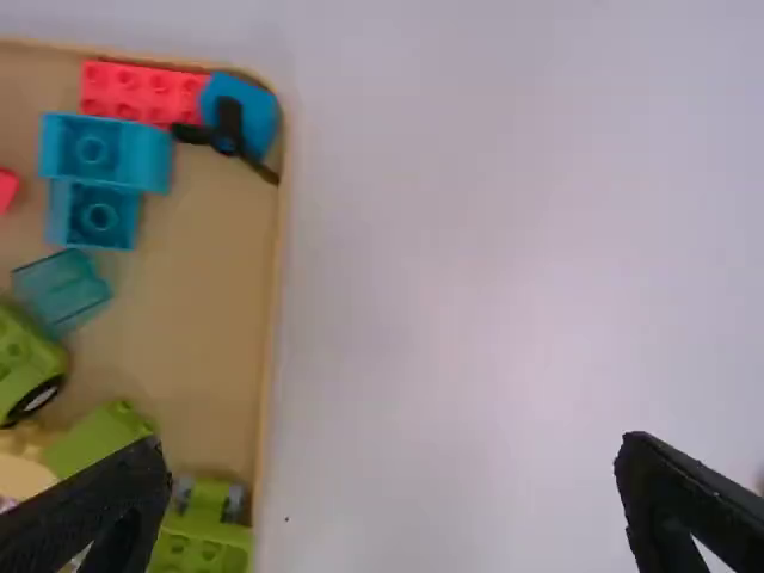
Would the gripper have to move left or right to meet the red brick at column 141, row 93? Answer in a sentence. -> Relative to the end effector, the red brick at column 141, row 93 falls on the left.
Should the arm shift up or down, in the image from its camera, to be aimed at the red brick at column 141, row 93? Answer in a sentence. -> In the gripper's camera frame, the direction toward the red brick at column 141, row 93 is up.
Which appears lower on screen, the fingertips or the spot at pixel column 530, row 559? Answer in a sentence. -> In the image, the spot at pixel column 530, row 559 appears lower than the fingertips.
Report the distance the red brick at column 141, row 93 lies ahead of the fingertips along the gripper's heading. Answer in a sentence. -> Moving straight along its axis, the tool tip reaches the level of the red brick at column 141, row 93 after 18 centimetres.
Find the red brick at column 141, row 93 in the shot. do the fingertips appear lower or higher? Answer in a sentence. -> In the shot, the fingertips appear lower than the red brick at column 141, row 93.
